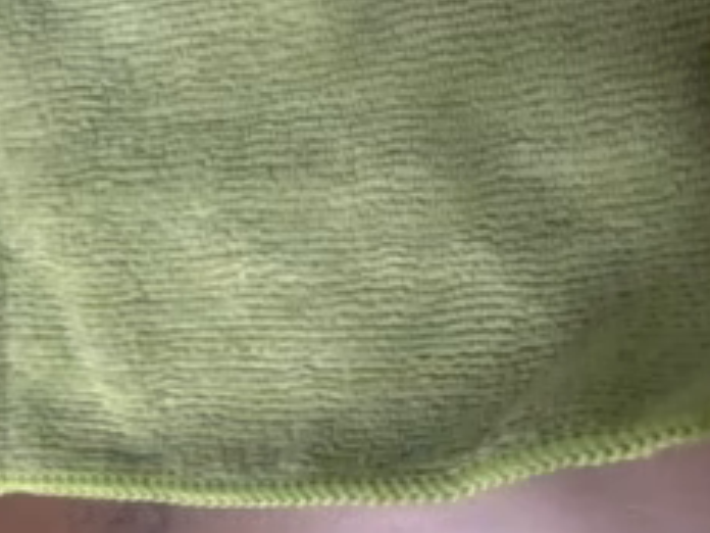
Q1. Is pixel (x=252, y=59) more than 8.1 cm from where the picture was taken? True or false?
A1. True.

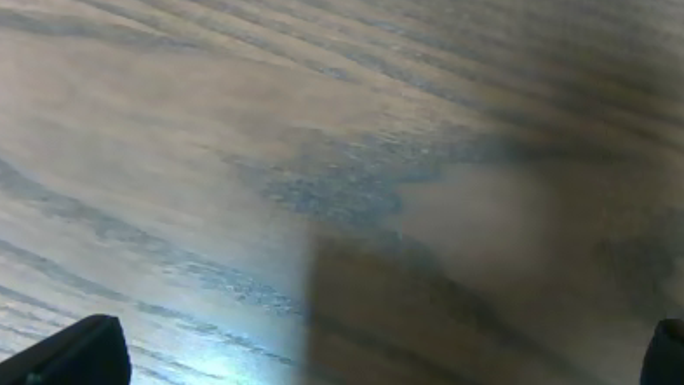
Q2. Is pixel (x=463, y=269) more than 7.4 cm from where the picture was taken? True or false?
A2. True.

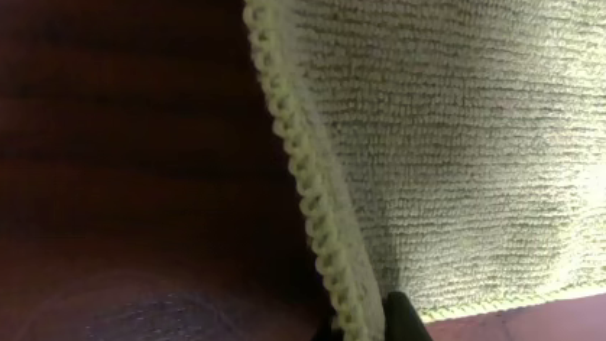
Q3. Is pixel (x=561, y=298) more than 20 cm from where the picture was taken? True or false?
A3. False.

